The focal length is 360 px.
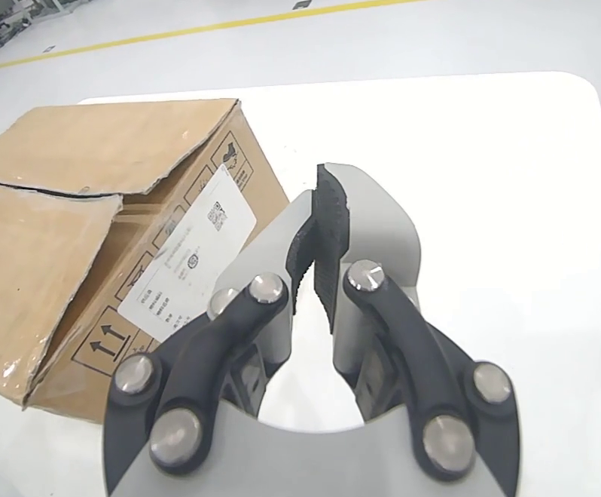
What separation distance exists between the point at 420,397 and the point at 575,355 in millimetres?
270

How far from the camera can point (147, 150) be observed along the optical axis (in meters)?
0.274

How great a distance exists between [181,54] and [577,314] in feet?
8.410

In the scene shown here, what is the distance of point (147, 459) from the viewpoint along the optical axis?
6.1 centimetres

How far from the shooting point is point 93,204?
0.246 metres

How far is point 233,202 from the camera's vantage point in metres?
0.298

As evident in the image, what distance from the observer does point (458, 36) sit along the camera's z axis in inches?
59.23

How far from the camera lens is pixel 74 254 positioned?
0.739 ft

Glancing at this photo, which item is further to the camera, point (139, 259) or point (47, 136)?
point (47, 136)

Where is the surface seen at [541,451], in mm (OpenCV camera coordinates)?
(158, 135, 241)

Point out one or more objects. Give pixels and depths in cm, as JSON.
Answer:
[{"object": "box", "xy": [41, 246], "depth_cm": 24.1}]

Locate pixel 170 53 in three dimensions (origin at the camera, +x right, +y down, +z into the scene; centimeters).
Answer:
(-89.9, -129.7, 229.2)

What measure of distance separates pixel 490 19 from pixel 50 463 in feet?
6.694

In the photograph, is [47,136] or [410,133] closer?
[47,136]

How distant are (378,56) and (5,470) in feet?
5.847

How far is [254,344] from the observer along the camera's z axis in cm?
8.3

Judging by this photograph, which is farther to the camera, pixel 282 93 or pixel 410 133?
pixel 282 93

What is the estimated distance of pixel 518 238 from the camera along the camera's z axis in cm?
31.8
